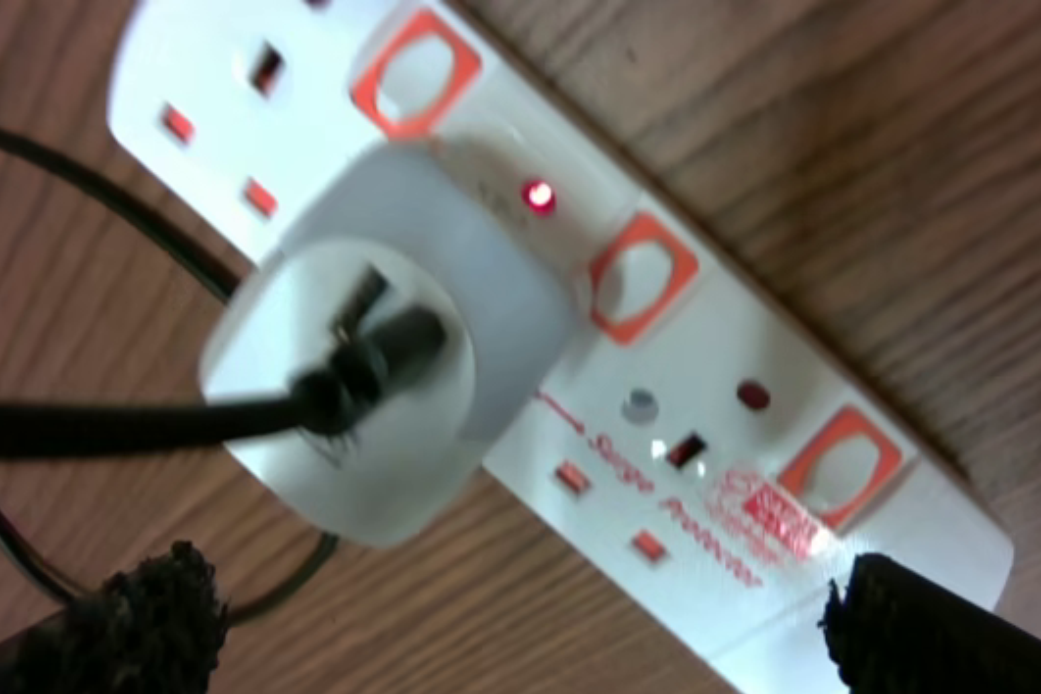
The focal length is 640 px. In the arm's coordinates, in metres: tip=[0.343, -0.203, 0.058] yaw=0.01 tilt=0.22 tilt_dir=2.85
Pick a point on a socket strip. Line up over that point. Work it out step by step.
Socket strip: at (698, 451)
Spot straight below the gripper: (580, 452)
Offset right in the picture ≈ 0.024 m
Offset up in the picture ≈ 0.004 m
Picture right, in the arm's axes = (cos(yaw), sin(yaw)) = (cos(0.01), sin(0.01)) = (1.000, 0.010)
Picture up, in the arm's axes = (-sin(yaw), cos(yaw)) = (-0.010, 1.000)
Move = offset right × picture right + offset up × picture up = 0.024 × (1.000, 0.010) + 0.004 × (-0.010, 1.000) = (0.024, 0.004) m
Goal = tip + move = (0.343, -0.203) + (0.024, 0.004) = (0.367, -0.199) m
Distance to move = √(0.024² + 0.004²) = 0.024 m
Lined up to begin with (within 0.02 m)? 0.024 ≥ 0.02, so no
